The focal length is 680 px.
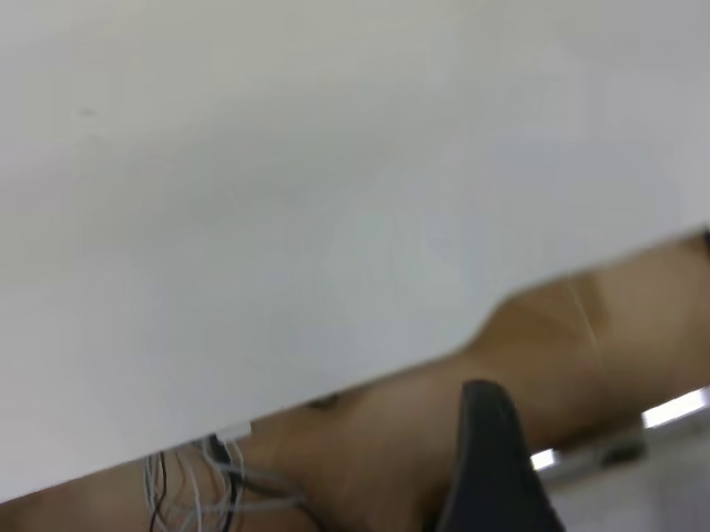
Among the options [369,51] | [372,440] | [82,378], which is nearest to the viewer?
[82,378]

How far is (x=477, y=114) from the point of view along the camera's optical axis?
0.480 m

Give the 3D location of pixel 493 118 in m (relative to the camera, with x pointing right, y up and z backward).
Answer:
(0.092, 0.110, -0.480)

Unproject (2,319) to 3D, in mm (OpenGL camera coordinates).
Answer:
(-235, -30, -449)

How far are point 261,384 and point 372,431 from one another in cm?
74.5

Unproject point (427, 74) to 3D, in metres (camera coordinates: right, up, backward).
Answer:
(0.046, 0.142, -0.484)

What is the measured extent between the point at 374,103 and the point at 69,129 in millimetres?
211

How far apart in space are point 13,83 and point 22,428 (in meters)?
0.235

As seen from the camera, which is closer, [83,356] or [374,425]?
[83,356]

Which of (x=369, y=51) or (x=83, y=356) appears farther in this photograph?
(x=369, y=51)

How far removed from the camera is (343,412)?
1.163 m

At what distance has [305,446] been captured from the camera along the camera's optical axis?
1.155 metres

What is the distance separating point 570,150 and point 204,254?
26.3 centimetres

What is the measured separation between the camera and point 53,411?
440 mm

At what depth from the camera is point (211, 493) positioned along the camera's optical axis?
1.152m

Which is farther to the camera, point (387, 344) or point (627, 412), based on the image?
point (627, 412)

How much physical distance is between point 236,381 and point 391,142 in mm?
195

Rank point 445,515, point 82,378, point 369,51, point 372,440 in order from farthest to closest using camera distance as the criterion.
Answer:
1. point 372,440
2. point 369,51
3. point 82,378
4. point 445,515

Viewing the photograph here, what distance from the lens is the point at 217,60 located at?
481mm

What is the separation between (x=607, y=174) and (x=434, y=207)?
12.3cm

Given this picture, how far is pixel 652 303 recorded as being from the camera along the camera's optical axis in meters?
1.253

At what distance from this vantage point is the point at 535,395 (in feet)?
3.942

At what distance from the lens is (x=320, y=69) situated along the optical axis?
0.483 meters
